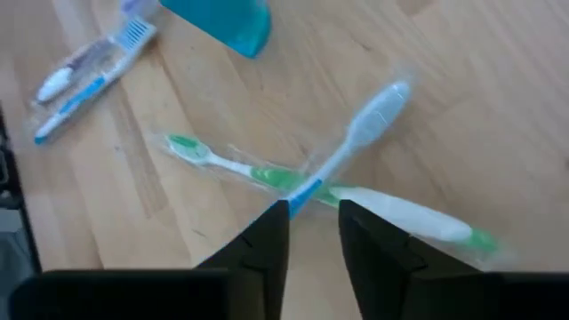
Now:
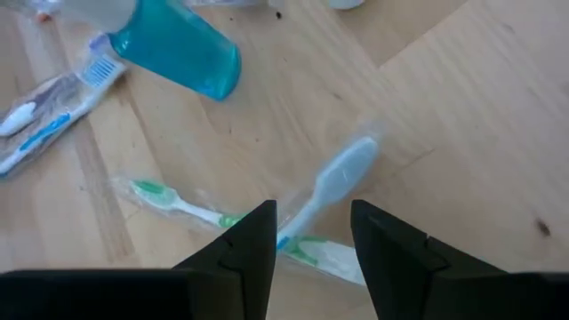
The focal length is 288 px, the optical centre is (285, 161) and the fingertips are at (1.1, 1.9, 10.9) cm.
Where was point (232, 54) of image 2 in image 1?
[263, 11]
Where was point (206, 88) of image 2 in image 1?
[238, 43]
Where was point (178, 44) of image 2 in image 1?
out of view
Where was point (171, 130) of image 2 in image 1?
[202, 88]
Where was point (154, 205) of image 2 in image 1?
[188, 159]
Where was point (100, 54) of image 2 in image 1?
[132, 16]
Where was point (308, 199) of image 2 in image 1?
[339, 146]
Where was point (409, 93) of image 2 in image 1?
[441, 41]
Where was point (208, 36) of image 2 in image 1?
out of view
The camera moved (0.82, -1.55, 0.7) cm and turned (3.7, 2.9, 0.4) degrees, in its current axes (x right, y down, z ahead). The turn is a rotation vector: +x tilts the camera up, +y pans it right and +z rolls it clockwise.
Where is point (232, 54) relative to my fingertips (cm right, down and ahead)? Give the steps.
Same point in image 1: (263, 11)
Lens distortion: small
With the camera's turn undone = (263, 11) rotated by (-3.7, -2.9, -0.4) degrees = (248, 33)
Disparity in y = 33 - 54 = -21 px
Pixels from centre = 33 - 161 = -128 px
Depth = (focal length * move down - pixels from centre * move ahead) / disparity = (288 * (-1.55) - (-128) * 0.7) / (-21) = (-446.4 - (-89.6)) / (-21) = -356.8 / (-21) = 17.0 cm
Right of the camera = (x - centre x) * depth / focal length = (232 - 285) * 17.0 / 288 = -3.1 cm
Down from the camera = (y - centre y) * depth / focal length = (54 - 161) * 17.0 / 288 = -6.3 cm
From the fingertips = (right, down, depth) - fingertips = (-3.1, -6.3, 17.0) - (1.1, 1.9, 10.9) = (-4.2, -8.2, 6.1) cm
Would the fingertips close on that exact spot? no
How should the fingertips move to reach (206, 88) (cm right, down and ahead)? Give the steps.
Same point in image 1: (238, 43)
Lens distortion: small
With the camera's turn undone = (238, 43) rotated by (-3.7, -2.9, -0.4) degrees = (223, 64)
Disparity in y = 64 - 88 = -24 px
Pixels from centre = 64 - 161 = -97 px
Depth = (focal length * move down - pixels from centre * move ahead) / disparity = (288 * (-1.55) - (-97) * 0.7) / (-24) = (-446.4 - (-67.9)) / (-24) = -378.5 / (-24) = 15.8 cm
Right of the camera = (x - centre x) * depth / focal length = (206 - 285) * 15.8 / 288 = -4.3 cm
Down from the camera = (y - centre y) * depth / focal length = (88 - 161) * 15.8 / 288 = -4.0 cm
From the fingertips = (right, down, depth) - fingertips = (-4.3, -4.0, 15.8) - (1.1, 1.9, 10.9) = (-5.4, -5.9, 4.9) cm
Would the fingertips close on that exact spot? no
